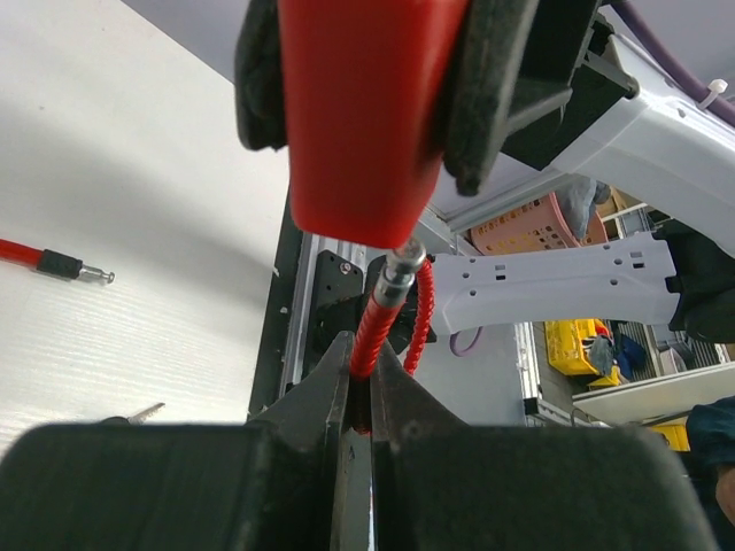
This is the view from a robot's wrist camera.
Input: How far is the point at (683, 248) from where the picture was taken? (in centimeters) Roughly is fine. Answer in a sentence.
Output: It's about 34 cm away.
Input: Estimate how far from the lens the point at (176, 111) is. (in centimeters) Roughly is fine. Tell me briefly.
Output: Roughly 45 cm from the viewpoint.
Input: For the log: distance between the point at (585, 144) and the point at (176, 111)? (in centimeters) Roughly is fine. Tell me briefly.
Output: Looks like 40 cm.
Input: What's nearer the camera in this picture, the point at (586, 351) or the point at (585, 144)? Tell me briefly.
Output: Closer: the point at (585, 144)
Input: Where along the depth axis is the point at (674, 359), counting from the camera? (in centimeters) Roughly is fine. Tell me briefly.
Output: 306 cm.
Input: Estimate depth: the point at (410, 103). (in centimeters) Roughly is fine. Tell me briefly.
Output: 5 cm, roughly.
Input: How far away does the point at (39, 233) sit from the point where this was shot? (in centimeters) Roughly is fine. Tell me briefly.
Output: 33 cm, roughly.
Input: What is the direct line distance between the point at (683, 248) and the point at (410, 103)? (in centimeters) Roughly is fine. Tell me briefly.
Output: 37 cm
